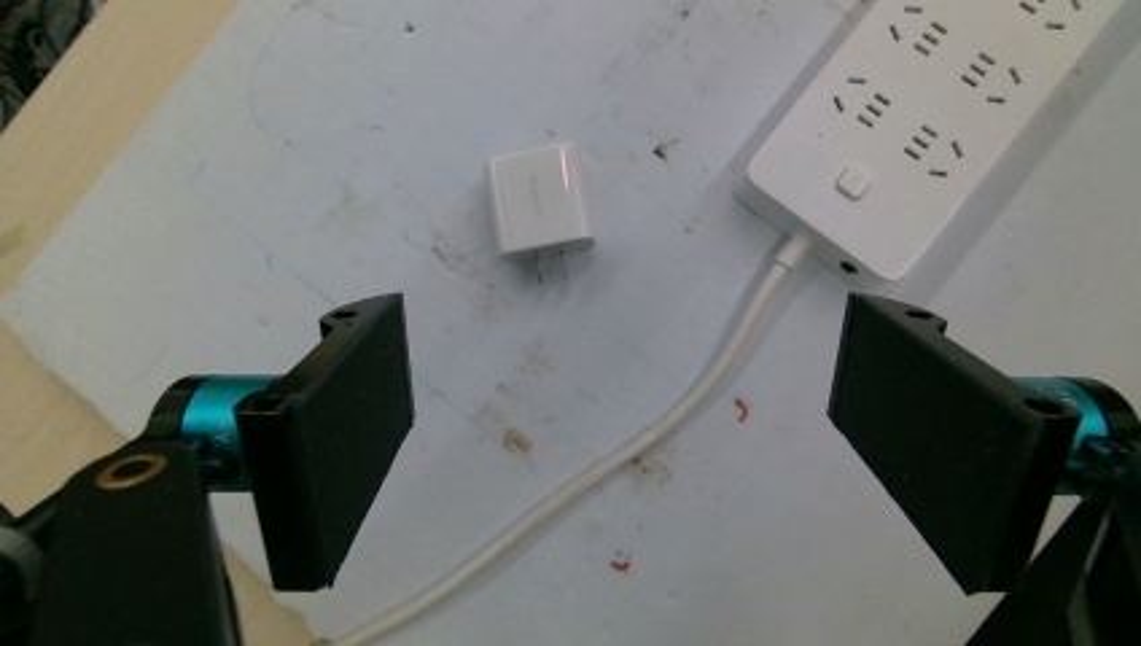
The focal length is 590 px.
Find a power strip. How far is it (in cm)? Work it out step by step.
Pixel: (908, 114)
Opposite edges: (850, 36), (999, 155)
Size in pixels = √((999 - 850)² + (155 - 36)²) = 191 px
Physical size ≈ 8.5 cm
Distance from the camera = focal length · physical size / size in pixels = 590 · 8.5 / 191 = 26.3 cm
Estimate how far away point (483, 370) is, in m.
0.298
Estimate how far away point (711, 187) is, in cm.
29.4
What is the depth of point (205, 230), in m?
0.316
